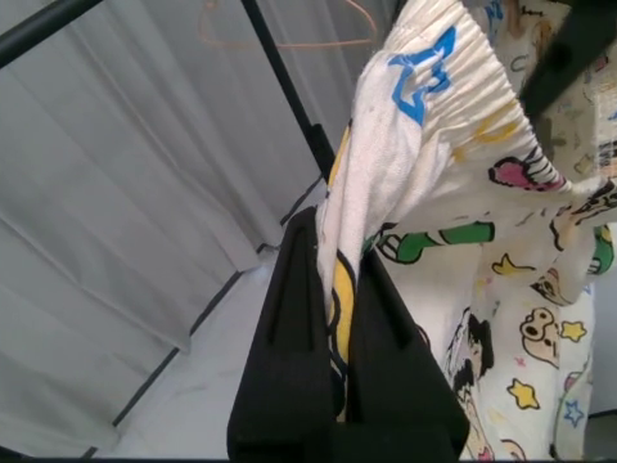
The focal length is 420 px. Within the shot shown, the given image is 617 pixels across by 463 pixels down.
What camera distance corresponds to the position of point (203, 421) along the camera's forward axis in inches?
50.07

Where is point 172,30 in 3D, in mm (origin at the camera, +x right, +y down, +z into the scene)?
(-394, -584, 1184)

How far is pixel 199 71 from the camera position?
128.1 cm

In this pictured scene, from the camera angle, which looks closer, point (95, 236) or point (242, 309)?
point (95, 236)

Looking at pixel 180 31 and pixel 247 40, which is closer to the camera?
pixel 180 31

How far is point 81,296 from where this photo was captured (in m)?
1.199

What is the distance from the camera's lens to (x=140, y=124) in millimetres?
1208

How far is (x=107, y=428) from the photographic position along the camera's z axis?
129.1cm

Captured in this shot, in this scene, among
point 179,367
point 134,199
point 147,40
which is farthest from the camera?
point 179,367

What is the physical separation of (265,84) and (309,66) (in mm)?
207

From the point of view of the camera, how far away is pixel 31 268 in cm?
106.8

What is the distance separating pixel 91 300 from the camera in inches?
48.25

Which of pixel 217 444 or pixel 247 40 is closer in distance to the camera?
pixel 217 444

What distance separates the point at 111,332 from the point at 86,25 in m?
0.893

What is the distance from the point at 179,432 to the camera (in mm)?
1272

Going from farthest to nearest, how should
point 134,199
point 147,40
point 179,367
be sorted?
point 179,367 → point 134,199 → point 147,40

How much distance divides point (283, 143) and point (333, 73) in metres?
0.362

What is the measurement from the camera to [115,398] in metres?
1.349

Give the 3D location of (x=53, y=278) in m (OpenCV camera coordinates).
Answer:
(-0.714, 0.132, 1.120)

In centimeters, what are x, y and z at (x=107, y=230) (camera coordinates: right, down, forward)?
(-60.5, -0.2, 121.8)

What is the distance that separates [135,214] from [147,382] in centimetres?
60.0

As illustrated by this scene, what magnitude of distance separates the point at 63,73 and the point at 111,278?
0.590 meters

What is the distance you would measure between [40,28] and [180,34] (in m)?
0.794
